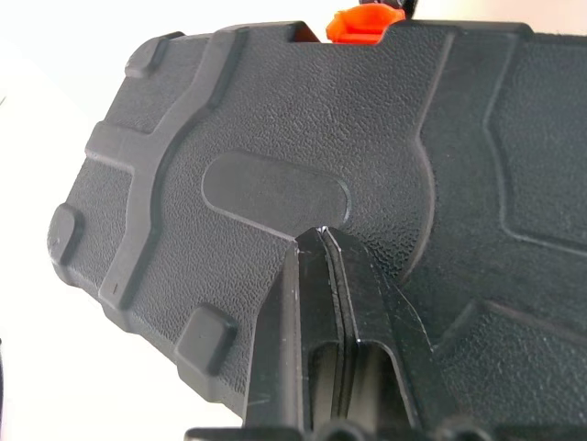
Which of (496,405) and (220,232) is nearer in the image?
(496,405)

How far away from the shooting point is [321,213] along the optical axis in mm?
110

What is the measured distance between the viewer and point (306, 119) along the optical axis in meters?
0.122

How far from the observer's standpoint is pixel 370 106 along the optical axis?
0.367ft

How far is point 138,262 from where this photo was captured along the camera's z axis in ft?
0.465

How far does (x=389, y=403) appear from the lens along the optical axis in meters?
0.057

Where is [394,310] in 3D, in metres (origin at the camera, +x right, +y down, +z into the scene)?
(0.019, 0.016, 0.066)

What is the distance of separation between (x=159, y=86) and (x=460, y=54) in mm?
130

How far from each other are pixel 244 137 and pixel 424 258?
0.255 feet

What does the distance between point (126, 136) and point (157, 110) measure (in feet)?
0.067

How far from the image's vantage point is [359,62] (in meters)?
0.118

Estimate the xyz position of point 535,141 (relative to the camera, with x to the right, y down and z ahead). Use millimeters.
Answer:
(61, -21, 92)

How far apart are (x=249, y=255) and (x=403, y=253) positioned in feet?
0.162

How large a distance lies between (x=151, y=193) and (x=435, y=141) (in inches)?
4.27

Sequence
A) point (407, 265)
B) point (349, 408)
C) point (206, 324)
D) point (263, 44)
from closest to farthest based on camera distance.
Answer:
point (349, 408), point (407, 265), point (206, 324), point (263, 44)

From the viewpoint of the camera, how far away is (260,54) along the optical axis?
0.470ft

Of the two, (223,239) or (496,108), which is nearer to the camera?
(496,108)

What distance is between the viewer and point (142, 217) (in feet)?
0.483

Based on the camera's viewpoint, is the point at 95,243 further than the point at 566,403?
Yes

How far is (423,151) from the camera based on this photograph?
3.98 inches

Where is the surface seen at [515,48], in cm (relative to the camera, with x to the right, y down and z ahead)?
(6.1, -4.8, 9.9)

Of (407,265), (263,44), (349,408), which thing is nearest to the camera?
(349,408)
